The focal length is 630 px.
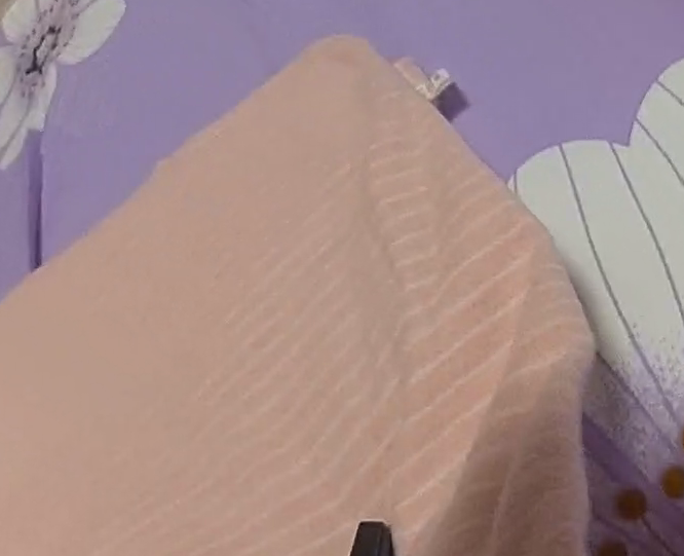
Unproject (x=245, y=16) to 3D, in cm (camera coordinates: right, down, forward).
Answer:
(-5.6, -14.4, 32.7)

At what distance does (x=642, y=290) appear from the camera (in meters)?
0.120

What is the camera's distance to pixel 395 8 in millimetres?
238

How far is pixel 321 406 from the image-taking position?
0.438 ft

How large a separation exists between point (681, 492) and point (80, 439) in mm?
163

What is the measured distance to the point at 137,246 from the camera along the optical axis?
204 millimetres

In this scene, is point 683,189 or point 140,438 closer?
point 683,189

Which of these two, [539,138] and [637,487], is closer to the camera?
[637,487]

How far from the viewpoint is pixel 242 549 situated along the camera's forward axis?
0.129 meters

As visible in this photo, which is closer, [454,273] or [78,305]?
[454,273]

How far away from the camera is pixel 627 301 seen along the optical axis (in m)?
0.121

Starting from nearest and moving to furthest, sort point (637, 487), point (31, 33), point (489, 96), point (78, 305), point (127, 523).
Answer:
point (637, 487)
point (127, 523)
point (489, 96)
point (78, 305)
point (31, 33)

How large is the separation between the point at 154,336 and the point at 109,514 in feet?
0.169

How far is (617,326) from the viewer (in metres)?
0.119

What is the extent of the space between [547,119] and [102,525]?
0.163 m

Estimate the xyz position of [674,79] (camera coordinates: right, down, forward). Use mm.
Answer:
(84, -56, 146)

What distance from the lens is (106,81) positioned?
400 millimetres

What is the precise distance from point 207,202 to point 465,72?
0.291ft

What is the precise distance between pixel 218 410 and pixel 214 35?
10.04 inches

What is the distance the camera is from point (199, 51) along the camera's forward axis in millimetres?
336

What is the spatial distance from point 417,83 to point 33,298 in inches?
6.49

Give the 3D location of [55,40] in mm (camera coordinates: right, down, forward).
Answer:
(-265, -222, 512)

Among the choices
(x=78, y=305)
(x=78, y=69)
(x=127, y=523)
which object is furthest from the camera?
(x=78, y=69)
